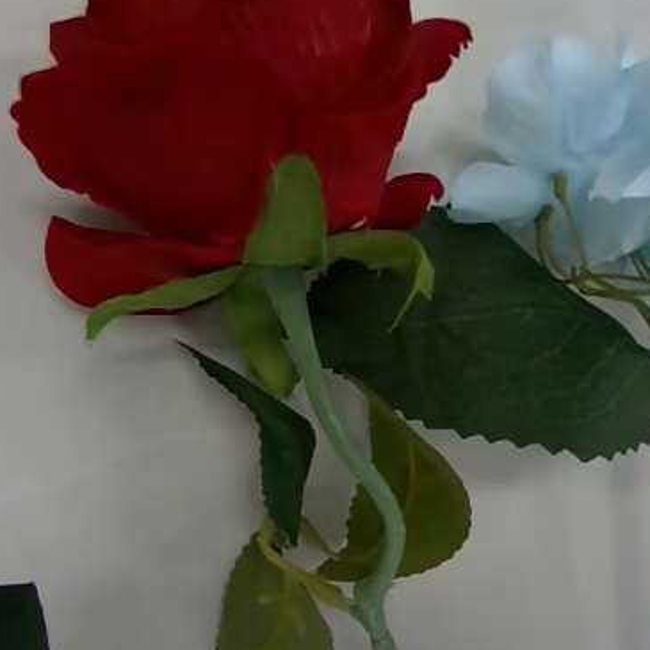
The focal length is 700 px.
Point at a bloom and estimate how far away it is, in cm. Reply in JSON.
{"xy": [180, 86], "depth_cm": 11.9}
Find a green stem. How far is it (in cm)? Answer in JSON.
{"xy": [287, 291], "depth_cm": 14.5}
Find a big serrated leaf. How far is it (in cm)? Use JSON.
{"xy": [273, 647], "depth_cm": 17.5}
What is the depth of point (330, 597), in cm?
16.7
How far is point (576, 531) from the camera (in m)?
0.233
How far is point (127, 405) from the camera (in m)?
0.166
